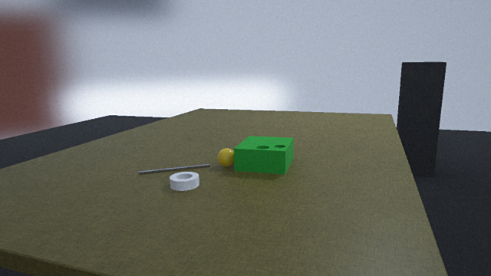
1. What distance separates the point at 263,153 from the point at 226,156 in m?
0.088
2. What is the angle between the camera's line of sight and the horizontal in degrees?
13
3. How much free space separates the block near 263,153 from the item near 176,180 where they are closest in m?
0.099
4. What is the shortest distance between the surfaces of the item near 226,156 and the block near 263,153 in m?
0.005
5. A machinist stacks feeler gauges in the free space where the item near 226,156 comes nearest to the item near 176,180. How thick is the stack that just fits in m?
0.091
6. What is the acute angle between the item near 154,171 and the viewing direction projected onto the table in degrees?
74
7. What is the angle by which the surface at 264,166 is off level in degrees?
90
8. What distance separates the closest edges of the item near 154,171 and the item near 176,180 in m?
0.069
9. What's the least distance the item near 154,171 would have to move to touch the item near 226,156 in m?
0.021
